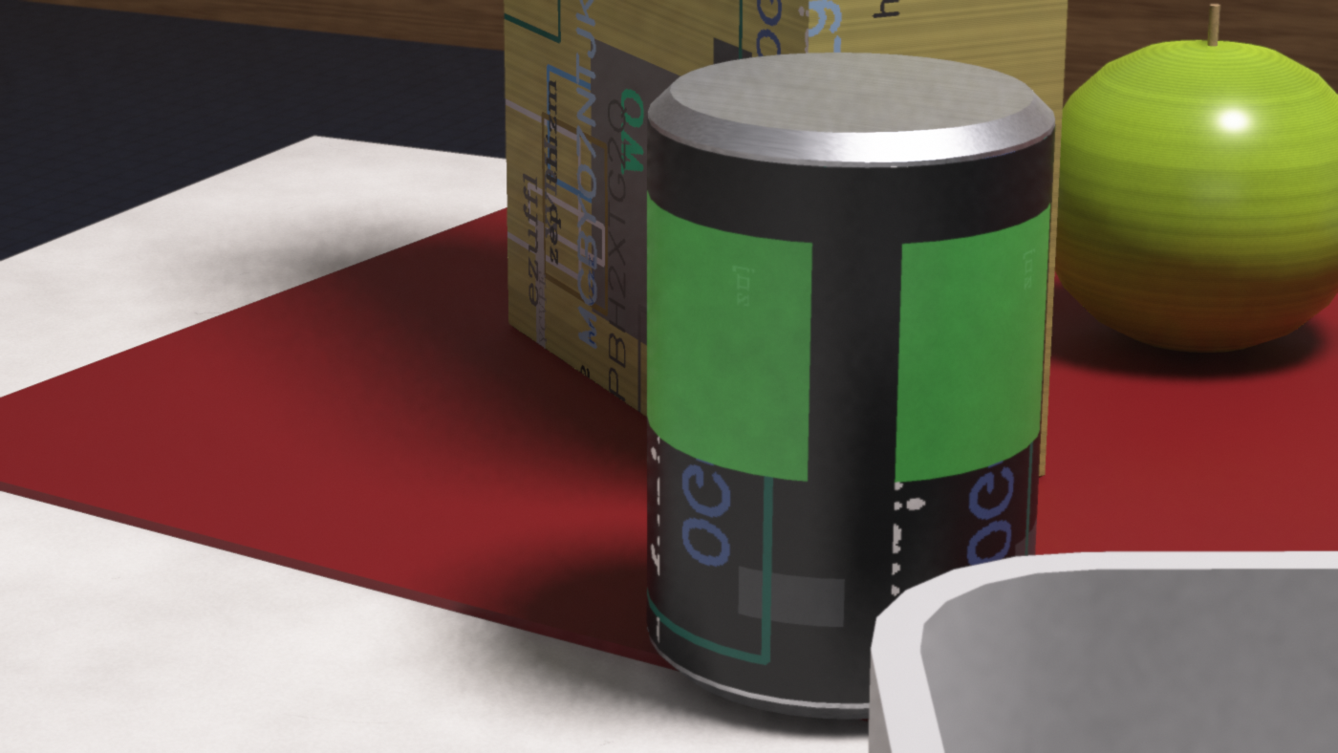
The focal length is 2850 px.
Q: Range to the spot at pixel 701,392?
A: I'd estimate 51.1 cm.
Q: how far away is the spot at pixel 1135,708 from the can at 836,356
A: It comes to 8.1 cm.
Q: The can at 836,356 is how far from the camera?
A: That's 49.7 cm.
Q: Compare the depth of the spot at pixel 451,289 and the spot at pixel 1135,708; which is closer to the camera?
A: Closer: the spot at pixel 1135,708
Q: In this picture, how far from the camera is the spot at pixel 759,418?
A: Roughly 50.4 cm from the viewpoint.
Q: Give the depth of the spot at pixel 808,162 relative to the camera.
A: It's roughly 48.7 cm from the lens.
